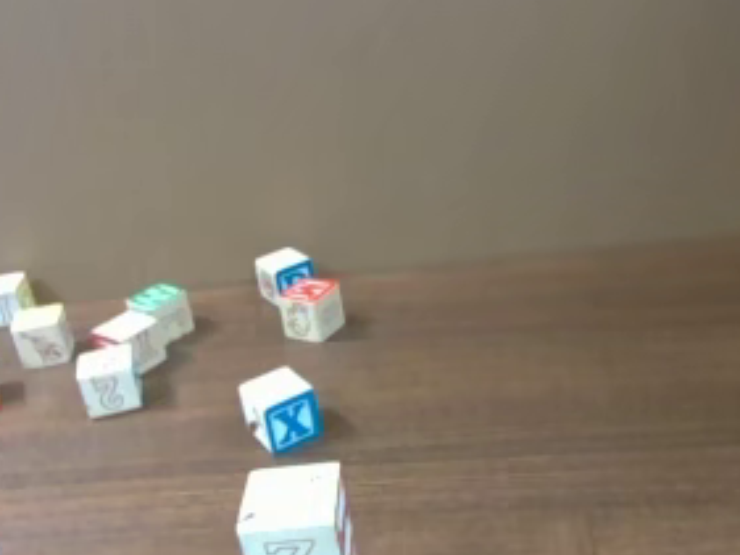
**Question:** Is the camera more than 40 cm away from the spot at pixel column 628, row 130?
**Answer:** Yep.

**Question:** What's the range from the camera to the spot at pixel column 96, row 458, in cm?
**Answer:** 45.9

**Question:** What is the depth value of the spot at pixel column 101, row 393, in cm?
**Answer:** 49.2

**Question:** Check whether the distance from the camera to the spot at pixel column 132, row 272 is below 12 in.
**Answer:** Nope.

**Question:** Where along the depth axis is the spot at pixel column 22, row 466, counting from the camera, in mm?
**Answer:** 461

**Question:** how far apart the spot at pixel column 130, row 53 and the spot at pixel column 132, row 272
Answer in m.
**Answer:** 0.165

